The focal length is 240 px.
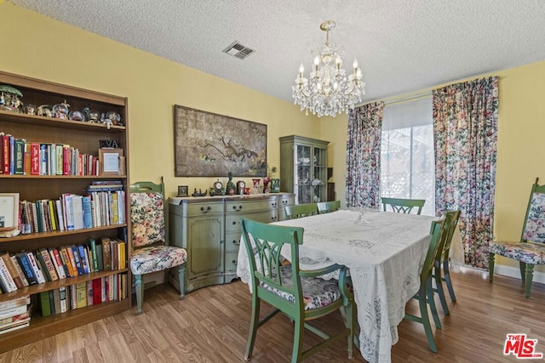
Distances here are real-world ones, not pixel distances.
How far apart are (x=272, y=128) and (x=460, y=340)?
131 inches

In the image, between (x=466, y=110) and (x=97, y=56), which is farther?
(x=466, y=110)

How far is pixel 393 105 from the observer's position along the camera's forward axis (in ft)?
12.9

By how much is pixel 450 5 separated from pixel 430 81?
1671mm

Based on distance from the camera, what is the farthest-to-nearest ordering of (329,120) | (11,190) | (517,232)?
(329,120), (517,232), (11,190)

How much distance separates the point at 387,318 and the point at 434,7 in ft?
7.53

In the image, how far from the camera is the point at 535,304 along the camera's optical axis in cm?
231

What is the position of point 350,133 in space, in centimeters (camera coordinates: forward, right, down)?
(429, 139, -86)

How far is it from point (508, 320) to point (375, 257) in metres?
1.80

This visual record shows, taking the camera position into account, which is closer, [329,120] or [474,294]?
[474,294]

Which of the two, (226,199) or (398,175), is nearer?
(226,199)

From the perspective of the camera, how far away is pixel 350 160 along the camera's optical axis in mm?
4309

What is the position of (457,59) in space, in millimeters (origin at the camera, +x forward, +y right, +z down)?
(2766, 2122, -1395)

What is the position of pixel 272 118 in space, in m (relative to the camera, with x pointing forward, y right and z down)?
(4.01, -0.01, -1.05)

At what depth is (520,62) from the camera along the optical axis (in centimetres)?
285

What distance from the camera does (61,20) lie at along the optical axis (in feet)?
7.01

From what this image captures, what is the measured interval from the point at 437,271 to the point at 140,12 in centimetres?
327

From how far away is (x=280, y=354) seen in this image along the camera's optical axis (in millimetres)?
1651

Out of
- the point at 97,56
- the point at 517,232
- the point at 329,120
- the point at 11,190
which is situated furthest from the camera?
the point at 329,120

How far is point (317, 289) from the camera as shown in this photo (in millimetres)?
1511

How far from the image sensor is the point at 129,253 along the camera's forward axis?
222cm

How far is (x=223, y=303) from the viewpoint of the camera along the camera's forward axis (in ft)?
7.73

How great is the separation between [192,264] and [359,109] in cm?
359
